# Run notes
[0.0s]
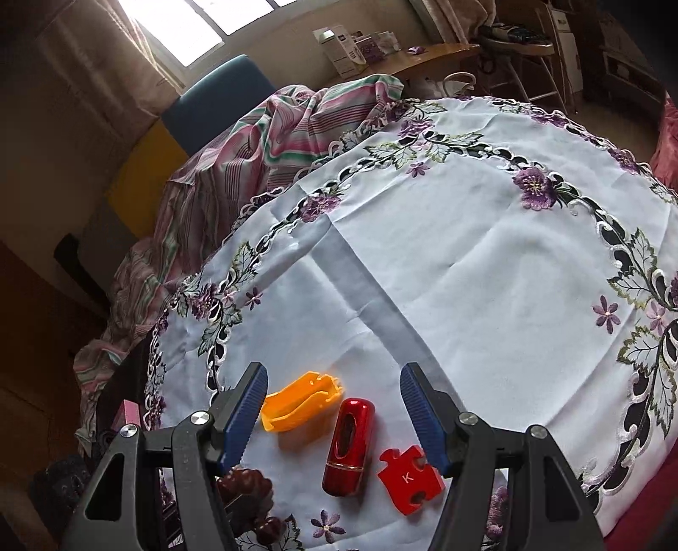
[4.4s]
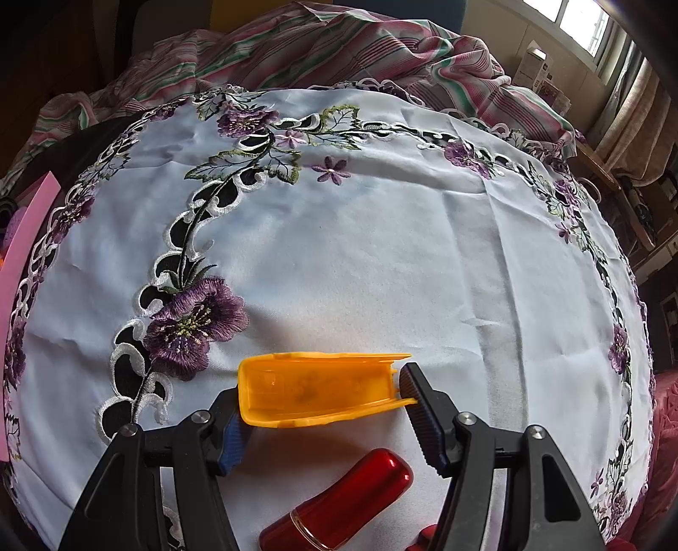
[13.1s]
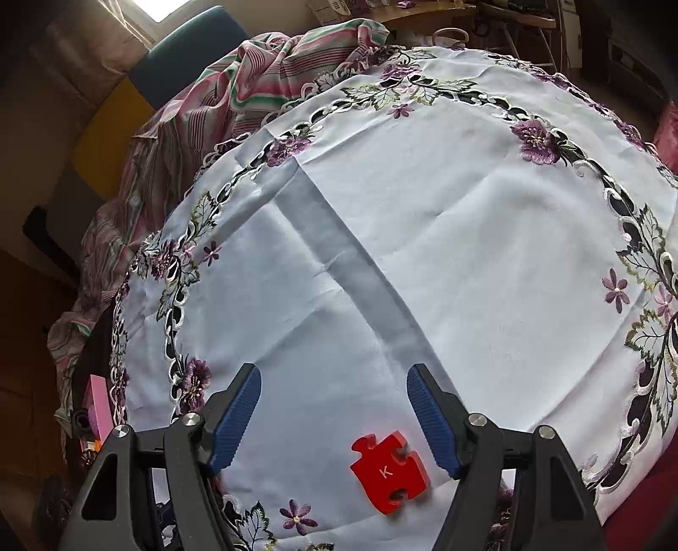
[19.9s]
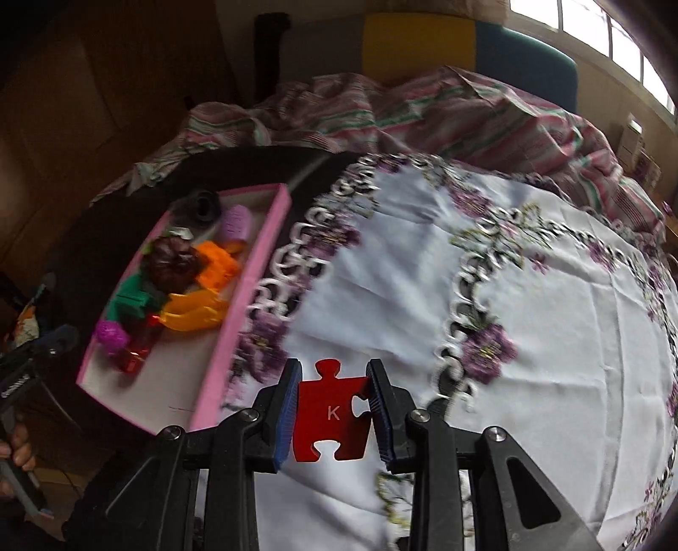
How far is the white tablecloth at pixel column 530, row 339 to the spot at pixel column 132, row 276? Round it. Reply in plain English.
The distance is about 42 centimetres.
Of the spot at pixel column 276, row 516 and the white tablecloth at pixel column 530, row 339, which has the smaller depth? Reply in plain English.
The spot at pixel column 276, row 516 is the nearer one.
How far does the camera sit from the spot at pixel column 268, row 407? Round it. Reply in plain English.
The camera is 8 centimetres from the spot at pixel column 268, row 407.
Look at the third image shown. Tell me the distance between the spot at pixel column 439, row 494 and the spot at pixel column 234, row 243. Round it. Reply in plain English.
roughly 27 centimetres
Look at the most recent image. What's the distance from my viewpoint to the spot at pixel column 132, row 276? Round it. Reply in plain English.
Its depth is about 24 centimetres.
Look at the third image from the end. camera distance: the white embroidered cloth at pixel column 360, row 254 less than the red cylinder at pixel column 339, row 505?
No.
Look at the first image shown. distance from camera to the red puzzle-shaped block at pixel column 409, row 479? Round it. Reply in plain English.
Maybe 12 centimetres.
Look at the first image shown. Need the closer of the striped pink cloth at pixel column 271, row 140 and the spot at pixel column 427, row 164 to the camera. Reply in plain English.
The spot at pixel column 427, row 164, I think.
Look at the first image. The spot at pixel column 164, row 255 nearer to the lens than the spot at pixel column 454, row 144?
No.
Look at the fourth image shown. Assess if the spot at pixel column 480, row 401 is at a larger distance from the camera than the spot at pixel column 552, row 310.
No.
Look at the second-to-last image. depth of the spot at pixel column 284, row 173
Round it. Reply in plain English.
It's about 25 centimetres away.
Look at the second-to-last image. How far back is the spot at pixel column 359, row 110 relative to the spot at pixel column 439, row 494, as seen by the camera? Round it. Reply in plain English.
Something like 15 centimetres.
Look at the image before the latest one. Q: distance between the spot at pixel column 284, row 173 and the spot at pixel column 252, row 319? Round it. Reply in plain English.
It's about 16 centimetres.
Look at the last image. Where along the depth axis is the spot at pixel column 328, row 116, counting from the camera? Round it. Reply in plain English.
The depth is 52 centimetres.
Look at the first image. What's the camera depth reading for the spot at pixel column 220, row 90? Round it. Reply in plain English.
60 centimetres or so.
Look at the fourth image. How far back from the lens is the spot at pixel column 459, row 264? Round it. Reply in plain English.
The spot at pixel column 459, row 264 sits about 24 centimetres away.
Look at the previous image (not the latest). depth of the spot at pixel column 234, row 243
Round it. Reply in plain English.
It's roughly 25 centimetres from the lens.
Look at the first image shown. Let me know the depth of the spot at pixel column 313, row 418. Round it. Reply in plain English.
It's 19 centimetres away.
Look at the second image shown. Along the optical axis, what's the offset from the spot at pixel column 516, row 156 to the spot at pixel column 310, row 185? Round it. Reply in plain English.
Something like -7 centimetres.
